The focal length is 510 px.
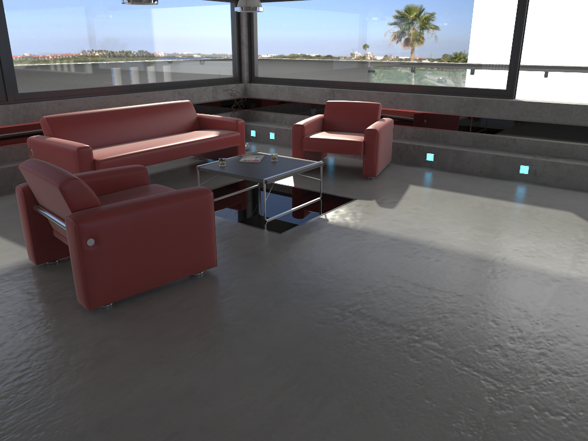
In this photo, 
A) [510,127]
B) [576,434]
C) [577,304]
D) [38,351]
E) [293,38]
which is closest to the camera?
[576,434]

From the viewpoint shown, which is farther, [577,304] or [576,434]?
[577,304]

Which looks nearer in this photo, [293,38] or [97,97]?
[97,97]

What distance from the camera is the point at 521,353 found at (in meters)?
2.93

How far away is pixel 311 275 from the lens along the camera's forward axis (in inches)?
153

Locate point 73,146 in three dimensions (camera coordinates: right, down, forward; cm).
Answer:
(-229, -77, 529)

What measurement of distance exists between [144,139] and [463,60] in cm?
454

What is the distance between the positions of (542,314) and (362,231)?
6.01 ft

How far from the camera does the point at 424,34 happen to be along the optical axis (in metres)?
7.40

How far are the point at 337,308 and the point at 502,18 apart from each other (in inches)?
207

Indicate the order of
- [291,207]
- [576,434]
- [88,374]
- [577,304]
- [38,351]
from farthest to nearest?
[291,207] > [577,304] > [38,351] > [88,374] > [576,434]

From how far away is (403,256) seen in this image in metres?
4.24

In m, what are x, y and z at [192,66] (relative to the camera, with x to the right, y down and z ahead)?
(-1.69, -2.57, 8.50)

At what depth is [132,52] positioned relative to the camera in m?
7.53

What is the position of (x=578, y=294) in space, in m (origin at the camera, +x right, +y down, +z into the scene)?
(2.02, 0.53, 3.61)

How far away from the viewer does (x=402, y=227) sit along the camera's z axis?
4927 millimetres

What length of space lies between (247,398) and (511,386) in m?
1.36

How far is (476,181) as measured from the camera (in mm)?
6569

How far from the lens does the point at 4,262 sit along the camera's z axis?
4.13 metres

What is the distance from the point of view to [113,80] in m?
7.37

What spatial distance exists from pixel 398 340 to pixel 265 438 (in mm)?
1099

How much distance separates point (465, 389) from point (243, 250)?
7.48 feet

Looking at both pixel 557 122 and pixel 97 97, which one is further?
pixel 97 97
